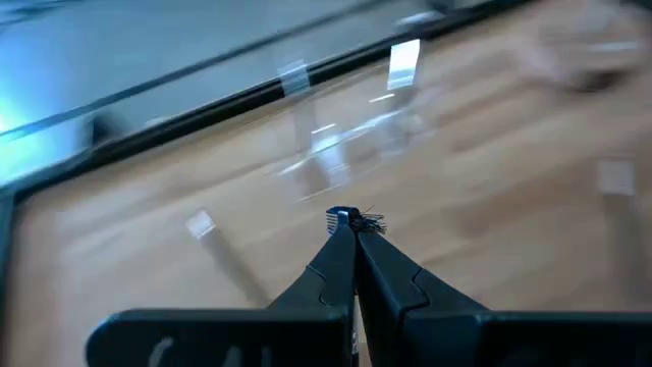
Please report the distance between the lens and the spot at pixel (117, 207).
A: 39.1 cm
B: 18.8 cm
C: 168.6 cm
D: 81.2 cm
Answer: A
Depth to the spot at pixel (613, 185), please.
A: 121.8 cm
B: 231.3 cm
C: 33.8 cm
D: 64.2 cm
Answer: C
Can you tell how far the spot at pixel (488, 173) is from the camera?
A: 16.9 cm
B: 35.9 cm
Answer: B
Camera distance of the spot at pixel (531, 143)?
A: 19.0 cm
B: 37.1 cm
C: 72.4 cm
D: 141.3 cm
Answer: B
